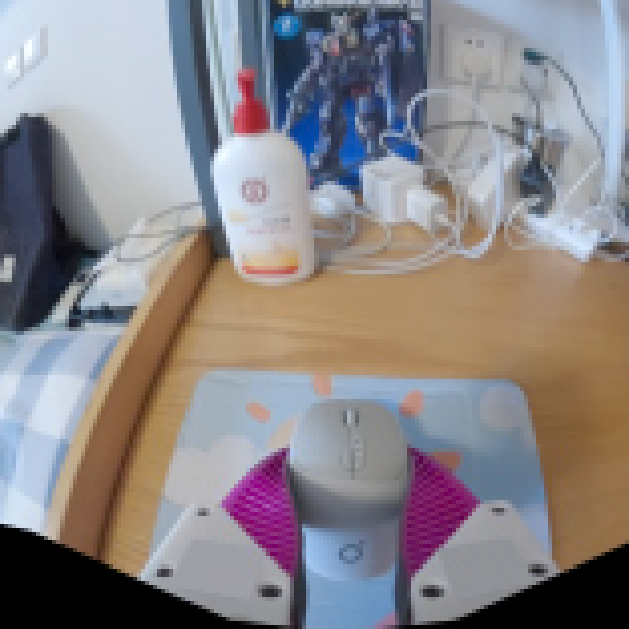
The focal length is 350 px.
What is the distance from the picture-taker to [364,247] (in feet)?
1.242

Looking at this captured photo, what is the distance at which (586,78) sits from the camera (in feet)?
0.993

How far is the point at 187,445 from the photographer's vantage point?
0.236 meters

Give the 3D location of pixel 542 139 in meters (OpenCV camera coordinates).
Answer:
(0.288, -0.228, 0.341)

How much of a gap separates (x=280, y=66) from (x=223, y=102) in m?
0.127

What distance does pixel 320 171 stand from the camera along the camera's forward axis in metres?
0.443

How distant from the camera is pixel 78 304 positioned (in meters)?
0.527

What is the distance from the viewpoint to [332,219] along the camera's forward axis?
1.375 feet

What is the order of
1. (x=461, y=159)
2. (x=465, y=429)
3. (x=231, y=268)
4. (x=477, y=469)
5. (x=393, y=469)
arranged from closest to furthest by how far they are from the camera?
(x=393, y=469) → (x=477, y=469) → (x=465, y=429) → (x=231, y=268) → (x=461, y=159)

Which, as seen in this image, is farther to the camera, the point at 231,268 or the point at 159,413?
the point at 231,268

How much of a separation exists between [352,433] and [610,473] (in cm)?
22.2

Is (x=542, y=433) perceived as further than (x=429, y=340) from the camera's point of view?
No

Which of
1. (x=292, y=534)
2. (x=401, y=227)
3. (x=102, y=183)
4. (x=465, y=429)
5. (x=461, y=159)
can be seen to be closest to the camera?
(x=292, y=534)

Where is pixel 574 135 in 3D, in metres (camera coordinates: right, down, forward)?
(0.394, -0.281, 0.376)

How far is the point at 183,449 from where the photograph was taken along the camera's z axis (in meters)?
0.234

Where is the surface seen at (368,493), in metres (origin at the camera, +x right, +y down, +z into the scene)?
(0.019, 0.065, 0.115)

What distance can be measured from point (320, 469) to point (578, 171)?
1.937 ft

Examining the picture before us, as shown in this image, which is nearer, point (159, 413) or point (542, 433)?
point (542, 433)

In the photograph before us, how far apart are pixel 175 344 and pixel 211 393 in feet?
0.232

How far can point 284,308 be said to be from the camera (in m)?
0.327

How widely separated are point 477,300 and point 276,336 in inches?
7.55

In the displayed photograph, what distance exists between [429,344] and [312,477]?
0.629 ft

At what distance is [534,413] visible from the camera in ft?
0.734
